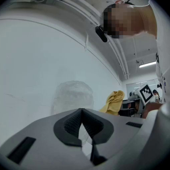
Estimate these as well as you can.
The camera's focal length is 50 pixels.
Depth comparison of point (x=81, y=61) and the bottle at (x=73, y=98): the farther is point (x=81, y=61).
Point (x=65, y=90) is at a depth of 9 inches.
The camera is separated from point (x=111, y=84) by 53 inches.
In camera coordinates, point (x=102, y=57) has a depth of 49 inches.
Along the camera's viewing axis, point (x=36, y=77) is 11 inches out.
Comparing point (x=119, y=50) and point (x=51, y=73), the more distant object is point (x=119, y=50).
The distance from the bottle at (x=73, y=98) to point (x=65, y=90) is 2 inches.
